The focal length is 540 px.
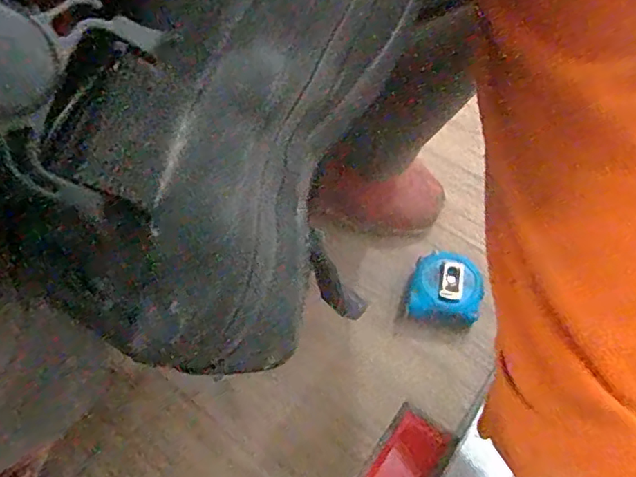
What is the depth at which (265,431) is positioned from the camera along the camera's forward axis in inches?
16.25

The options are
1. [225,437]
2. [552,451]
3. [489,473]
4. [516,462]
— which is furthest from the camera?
[225,437]

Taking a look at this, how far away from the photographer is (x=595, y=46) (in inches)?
7.23

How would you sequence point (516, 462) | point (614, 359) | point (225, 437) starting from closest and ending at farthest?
point (614, 359) → point (516, 462) → point (225, 437)

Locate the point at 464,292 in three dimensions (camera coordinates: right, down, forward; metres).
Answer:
(0.122, 0.045, 0.444)

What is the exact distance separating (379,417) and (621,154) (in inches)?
11.52

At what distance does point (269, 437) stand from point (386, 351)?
0.379ft

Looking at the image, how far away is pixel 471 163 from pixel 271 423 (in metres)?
0.32

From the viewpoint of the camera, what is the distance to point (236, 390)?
42.2 cm

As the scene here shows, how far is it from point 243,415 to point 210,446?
3.3 centimetres

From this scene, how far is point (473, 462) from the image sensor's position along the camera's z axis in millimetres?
353

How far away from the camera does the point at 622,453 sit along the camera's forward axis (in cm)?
21.3

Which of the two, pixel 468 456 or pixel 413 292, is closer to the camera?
pixel 468 456

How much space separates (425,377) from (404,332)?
0.04 metres

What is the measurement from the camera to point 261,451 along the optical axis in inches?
15.98

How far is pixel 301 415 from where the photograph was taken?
0.42 meters

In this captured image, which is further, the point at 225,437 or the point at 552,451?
the point at 225,437

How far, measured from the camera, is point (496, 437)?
11.06 inches

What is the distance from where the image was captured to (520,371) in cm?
24.6

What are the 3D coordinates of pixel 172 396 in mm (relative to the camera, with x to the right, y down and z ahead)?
(-112, 122, 412)

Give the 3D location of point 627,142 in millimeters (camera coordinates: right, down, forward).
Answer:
(109, -34, 189)

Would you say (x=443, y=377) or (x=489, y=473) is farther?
(x=443, y=377)

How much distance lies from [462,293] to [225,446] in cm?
22.3
